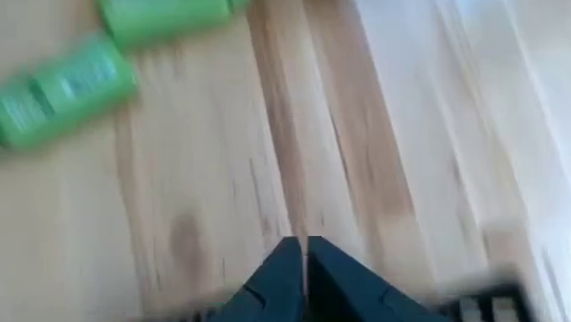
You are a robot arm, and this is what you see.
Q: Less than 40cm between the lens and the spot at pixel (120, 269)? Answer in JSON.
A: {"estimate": true}
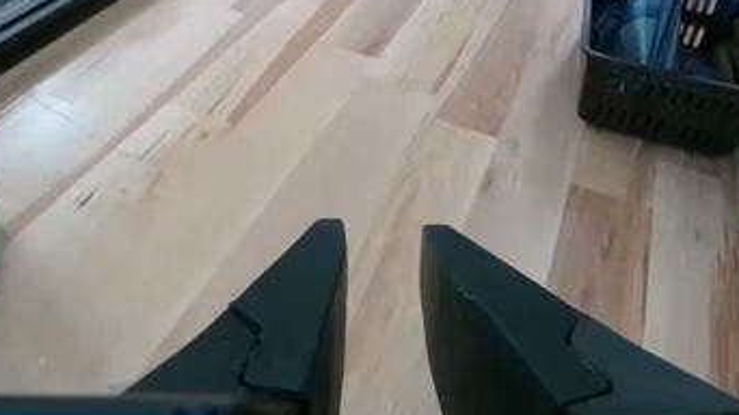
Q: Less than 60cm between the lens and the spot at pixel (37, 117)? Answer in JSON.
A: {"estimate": true}
